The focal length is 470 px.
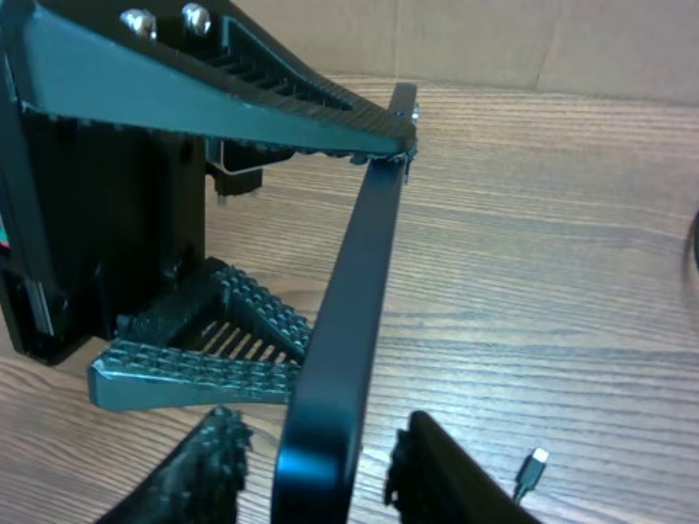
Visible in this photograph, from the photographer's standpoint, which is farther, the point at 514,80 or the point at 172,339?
the point at 514,80

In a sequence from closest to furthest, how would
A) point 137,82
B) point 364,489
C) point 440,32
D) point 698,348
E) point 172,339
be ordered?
point 137,82
point 172,339
point 364,489
point 698,348
point 440,32

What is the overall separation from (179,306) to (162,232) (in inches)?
1.05

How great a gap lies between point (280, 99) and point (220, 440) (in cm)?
6.7

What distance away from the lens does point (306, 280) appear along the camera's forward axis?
40.6 centimetres

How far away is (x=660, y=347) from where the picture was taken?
0.358 metres

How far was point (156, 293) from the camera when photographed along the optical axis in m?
0.168

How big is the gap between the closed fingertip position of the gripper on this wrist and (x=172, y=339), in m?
0.079

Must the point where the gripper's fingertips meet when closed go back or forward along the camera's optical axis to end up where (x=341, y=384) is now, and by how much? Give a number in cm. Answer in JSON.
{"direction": "back", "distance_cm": 2.7}

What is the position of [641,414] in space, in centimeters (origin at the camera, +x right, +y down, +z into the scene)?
(20.4, 10.7, 33.7)

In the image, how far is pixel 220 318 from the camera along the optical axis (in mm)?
174

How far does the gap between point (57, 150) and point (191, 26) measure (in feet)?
0.146

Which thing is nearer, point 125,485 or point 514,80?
point 125,485

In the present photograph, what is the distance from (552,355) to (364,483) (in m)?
0.168

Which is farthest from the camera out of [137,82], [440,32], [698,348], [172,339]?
[440,32]

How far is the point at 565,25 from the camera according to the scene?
43.0 cm

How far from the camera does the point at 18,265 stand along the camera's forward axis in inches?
4.62

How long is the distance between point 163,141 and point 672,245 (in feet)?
1.349

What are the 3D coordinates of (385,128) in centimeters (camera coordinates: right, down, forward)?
(0.8, -2.9, 10.2)

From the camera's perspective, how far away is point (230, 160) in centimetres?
19.1

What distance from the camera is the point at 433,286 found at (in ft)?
1.294

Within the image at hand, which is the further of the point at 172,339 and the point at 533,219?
the point at 533,219

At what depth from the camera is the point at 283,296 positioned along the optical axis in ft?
1.311

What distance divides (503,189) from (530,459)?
22.8 cm

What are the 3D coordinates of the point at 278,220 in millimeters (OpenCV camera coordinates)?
(-66, -39, 437)

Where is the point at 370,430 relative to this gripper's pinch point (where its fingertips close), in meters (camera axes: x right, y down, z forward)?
(0.019, 0.088, 0.249)

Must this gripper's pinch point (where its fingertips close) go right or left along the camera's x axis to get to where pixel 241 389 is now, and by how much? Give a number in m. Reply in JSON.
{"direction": "left", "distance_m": 0.028}
